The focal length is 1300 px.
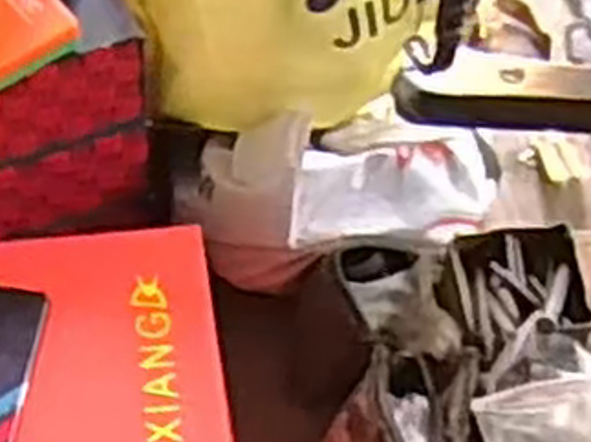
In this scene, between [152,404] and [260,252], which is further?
[260,252]

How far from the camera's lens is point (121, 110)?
79.7 cm

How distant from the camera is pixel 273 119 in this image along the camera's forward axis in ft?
2.728

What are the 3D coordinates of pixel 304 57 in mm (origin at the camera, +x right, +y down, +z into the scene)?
(6, -102, 806)

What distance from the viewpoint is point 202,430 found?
2.449 ft

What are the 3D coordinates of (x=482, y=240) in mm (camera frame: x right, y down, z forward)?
(118, 12, 830)

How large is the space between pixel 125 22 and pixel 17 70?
0.073 meters

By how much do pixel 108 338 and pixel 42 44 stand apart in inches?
6.98

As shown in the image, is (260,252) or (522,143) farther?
(522,143)

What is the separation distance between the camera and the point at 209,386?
76.2 cm

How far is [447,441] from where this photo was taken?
0.763 metres

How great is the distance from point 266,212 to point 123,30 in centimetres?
15.5

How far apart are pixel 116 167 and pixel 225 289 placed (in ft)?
0.356

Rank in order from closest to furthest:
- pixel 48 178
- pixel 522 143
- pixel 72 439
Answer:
pixel 72 439, pixel 48 178, pixel 522 143

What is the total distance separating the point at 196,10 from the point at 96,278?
174mm

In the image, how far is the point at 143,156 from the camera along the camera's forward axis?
33.15 inches

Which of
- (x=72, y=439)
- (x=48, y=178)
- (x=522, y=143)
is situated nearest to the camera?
(x=72, y=439)

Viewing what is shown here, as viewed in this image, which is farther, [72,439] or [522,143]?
[522,143]

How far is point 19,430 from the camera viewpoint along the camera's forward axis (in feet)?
2.363

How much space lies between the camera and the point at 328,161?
836 millimetres

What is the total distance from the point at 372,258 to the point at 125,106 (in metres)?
0.187

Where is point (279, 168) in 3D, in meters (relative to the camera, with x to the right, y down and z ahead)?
(-0.010, -0.032, 0.798)

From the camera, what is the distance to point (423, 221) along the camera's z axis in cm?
86.2
